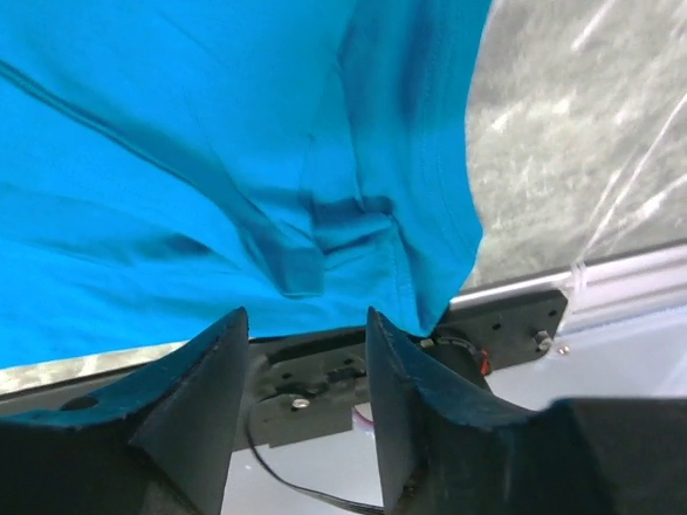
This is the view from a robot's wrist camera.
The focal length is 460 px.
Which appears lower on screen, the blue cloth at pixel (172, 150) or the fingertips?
the fingertips
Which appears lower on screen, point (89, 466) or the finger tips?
point (89, 466)
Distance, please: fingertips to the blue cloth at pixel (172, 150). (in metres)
0.092
